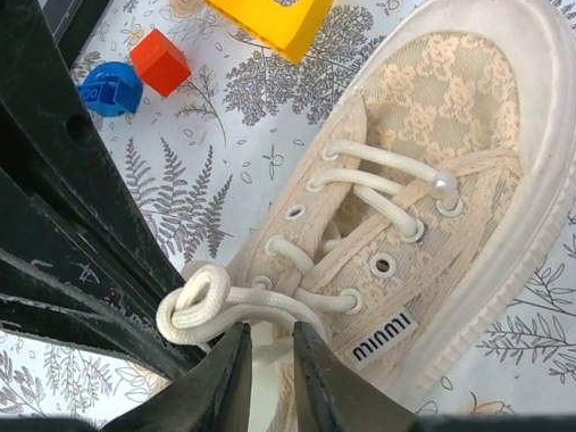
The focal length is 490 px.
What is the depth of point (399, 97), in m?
0.197
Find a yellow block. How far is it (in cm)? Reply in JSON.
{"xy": [284, 26], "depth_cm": 26.9}
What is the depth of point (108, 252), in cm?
13.5
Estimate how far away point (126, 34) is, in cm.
36.5
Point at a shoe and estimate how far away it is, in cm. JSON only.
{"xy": [394, 250], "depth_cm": 16.7}
